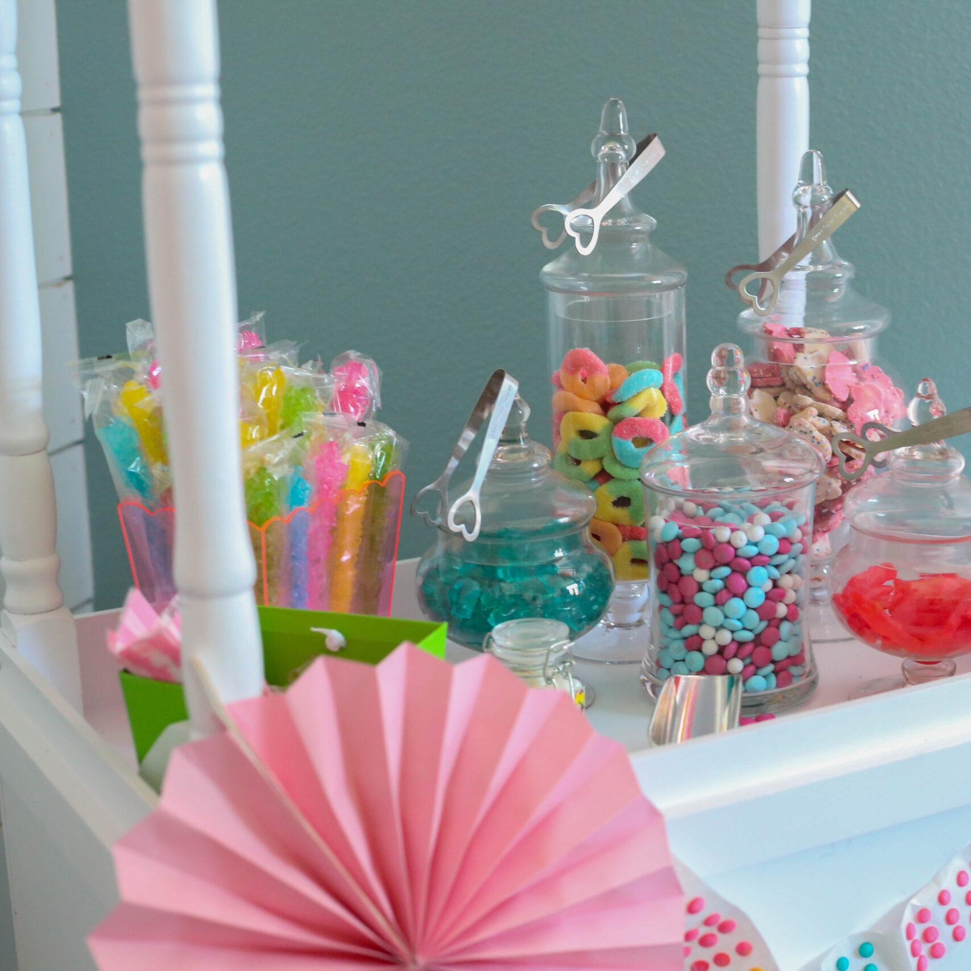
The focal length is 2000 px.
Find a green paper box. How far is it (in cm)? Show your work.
Pixel: (281, 660)
Endpoints: (127, 709), (445, 625)
Apparent span = √((445 − 127)² + (709 − 625)²) = 329 px
True span ≈ 18.1 cm
Distance = focal length × true span / apparent span = 2000 × 18.1 / 329 = 110.0 cm
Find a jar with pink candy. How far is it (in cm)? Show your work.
Pixel: (819, 360)
Endpoints: (810, 155), (823, 596)
Apparent span = √((823 − 810)² + (596 − 155)²) = 441 px
True span ≈ 31.1 cm
Distance = focal length × true span / apparent span = 2000 × 31.1 / 441 = 141.0 cm
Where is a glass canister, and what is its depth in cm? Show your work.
Pixel: (615, 373)
Endpoints: (615, 98), (615, 661)
Apparent span = 661 − 98 = 563 px
True span ≈ 39.2 cm
Distance = focal length × true span / apparent span = 2000 × 39.2 / 563 = 139.3 cm
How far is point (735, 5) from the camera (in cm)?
186.9
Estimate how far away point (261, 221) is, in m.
1.753
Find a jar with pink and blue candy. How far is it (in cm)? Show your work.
Pixel: (732, 548)
Endpoints: (724, 344), (747, 714)
Apparent span = √((747 − 724)² + (714 − 344)²) = 371 px
True span ≈ 23.3 cm
Distance = focal length × true span / apparent span = 2000 × 23.3 / 371 = 125.6 cm
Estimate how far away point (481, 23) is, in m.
1.791
